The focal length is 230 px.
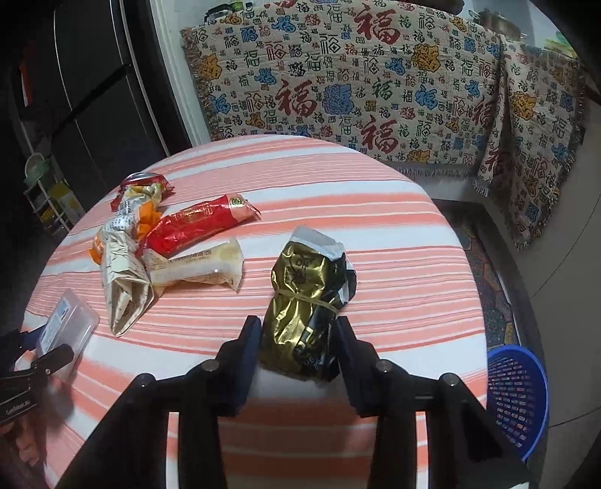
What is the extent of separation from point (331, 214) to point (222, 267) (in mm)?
113

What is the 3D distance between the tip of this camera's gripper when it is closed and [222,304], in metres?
0.067

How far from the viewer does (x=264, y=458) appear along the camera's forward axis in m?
0.093

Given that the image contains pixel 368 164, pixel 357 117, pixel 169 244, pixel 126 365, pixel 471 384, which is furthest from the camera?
pixel 357 117

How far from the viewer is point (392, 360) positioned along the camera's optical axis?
0.403ft

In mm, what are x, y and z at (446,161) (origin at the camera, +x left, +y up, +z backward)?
(-498, 324, -602)

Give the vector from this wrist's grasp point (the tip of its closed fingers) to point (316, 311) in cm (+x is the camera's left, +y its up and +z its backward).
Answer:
(-0.9, 1.0, 1.4)

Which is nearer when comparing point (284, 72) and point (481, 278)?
point (284, 72)

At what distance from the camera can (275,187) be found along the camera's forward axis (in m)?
0.261

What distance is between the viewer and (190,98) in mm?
518

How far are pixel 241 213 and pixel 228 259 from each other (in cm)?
6.9

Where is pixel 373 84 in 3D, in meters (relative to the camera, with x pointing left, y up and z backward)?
(-0.206, 0.470, -0.464)

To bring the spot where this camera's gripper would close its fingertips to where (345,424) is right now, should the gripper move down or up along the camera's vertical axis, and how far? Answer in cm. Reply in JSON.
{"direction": "down", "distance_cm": 5.4}

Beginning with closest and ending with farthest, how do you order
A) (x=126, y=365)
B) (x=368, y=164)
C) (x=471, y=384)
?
(x=471, y=384)
(x=126, y=365)
(x=368, y=164)

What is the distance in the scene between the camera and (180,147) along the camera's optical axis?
0.625 m

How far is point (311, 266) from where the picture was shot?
0.128m

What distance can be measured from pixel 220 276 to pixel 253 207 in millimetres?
86

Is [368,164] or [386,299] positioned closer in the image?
[386,299]

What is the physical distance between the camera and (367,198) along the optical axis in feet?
0.744

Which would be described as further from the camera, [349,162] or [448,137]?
[448,137]

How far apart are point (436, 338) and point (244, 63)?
713 mm

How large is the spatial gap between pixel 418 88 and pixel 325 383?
0.709 m

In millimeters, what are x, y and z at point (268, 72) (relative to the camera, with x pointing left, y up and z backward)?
(78, 508, -477)

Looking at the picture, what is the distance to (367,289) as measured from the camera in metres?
0.159

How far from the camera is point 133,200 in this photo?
0.216 m

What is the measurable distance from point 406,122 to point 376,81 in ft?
0.507

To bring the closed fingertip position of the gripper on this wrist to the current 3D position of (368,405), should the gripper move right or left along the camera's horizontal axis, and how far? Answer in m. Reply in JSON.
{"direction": "right", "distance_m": 0.022}
